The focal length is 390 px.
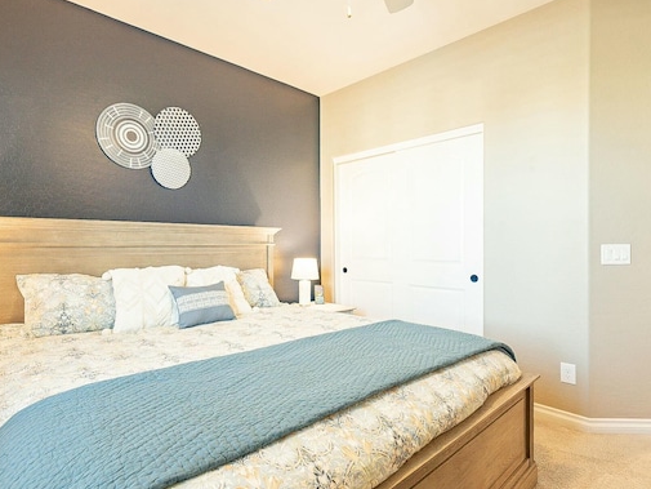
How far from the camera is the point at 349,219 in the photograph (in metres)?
3.99

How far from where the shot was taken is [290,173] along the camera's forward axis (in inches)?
154

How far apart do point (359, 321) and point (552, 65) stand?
2167 millimetres

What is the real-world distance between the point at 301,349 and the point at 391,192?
225 centimetres

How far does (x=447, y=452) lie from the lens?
52.0 inches

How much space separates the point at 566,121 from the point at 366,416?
248cm

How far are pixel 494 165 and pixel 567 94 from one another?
61 centimetres

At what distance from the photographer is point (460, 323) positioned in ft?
10.4

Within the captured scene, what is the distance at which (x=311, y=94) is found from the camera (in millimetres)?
4140

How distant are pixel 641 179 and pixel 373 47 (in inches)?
82.6

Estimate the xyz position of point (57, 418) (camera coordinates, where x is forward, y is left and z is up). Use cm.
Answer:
(97, 71, -46)

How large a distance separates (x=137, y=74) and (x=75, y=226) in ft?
4.05

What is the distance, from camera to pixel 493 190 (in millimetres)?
2973

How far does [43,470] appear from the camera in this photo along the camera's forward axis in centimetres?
79

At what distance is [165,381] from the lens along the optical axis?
126 cm

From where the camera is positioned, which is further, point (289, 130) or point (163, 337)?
point (289, 130)

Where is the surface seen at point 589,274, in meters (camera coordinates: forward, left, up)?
(2.57, -1.67, -0.19)

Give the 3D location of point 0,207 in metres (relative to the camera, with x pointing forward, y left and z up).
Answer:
(2.21, 1.97, 0.23)

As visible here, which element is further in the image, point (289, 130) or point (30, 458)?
point (289, 130)

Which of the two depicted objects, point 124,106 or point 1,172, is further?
point 124,106

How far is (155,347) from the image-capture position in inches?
69.2

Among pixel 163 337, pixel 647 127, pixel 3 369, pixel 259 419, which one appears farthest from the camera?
pixel 647 127

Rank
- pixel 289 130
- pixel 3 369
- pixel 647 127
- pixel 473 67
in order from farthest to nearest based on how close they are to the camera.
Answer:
pixel 289 130
pixel 473 67
pixel 647 127
pixel 3 369
